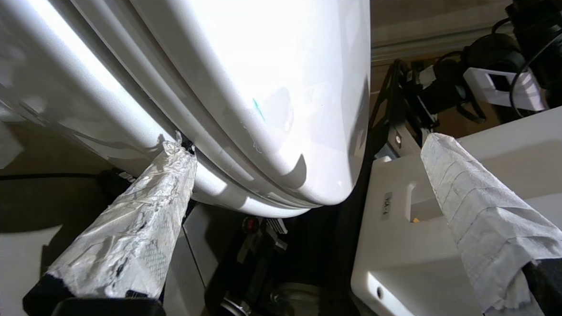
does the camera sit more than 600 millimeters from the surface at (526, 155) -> No
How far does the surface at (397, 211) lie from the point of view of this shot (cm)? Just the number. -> 31.6
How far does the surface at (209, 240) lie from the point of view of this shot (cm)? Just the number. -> 39.9
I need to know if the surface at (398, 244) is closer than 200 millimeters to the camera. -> No
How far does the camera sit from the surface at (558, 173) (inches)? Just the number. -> 9.5
